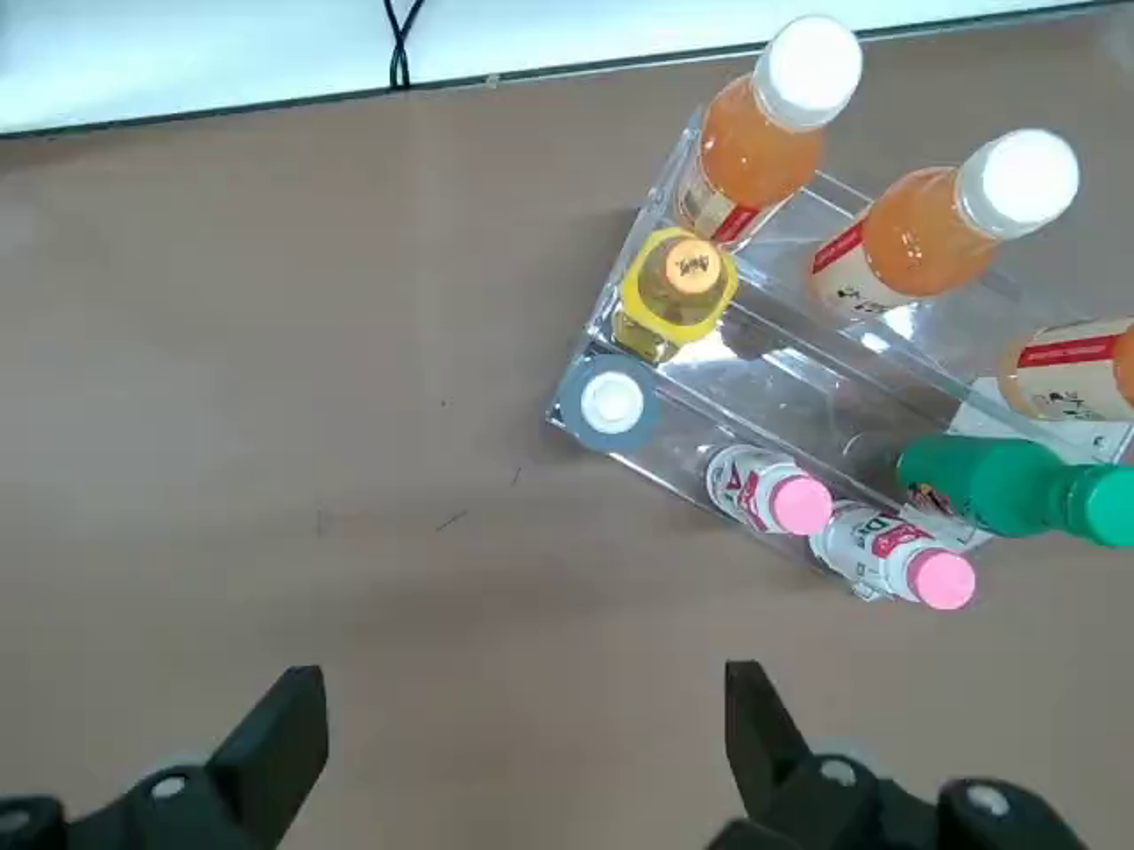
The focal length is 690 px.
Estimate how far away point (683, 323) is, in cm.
38.8
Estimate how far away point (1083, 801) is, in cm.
64.5
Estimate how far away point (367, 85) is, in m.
0.654
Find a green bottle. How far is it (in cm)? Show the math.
Pixel: (1014, 487)
Edge pixels: (1013, 534), (1022, 439)
Size in pixels = √((1022 − 1013)² + (534 − 439)²) = 95 px
Actual size ≈ 6.1 cm
Distance = focal length × actual size ÷ size in pixels = 690 × 6.1 ÷ 95 = 44.3 cm
